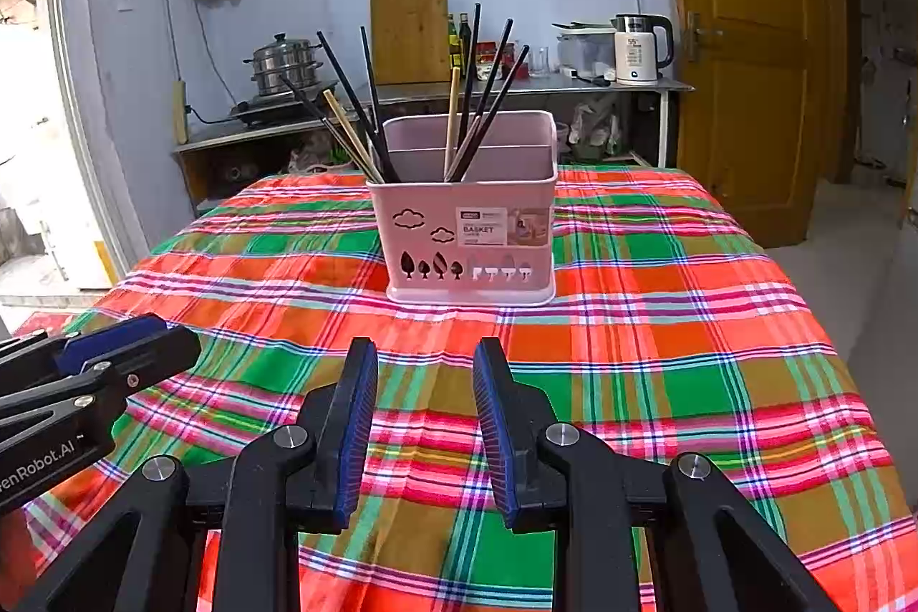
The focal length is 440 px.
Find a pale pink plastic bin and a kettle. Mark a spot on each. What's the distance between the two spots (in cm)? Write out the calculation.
Pale pink plastic bin: pixel (478, 233), depth ≈ 34.2 cm
Kettle: pixel (637, 65), depth ≈ 122.6 cm
Offset across the image ≈ 86.4 cm
Depth offset = 122.6 - 34.2 = 88.4 cm
Straight-line distance = √(offset across the image² + depth offset²) = √(86.4² + 88.4²) = 123.6 cm
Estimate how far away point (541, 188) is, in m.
0.312
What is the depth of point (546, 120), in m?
0.360
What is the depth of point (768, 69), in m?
1.226
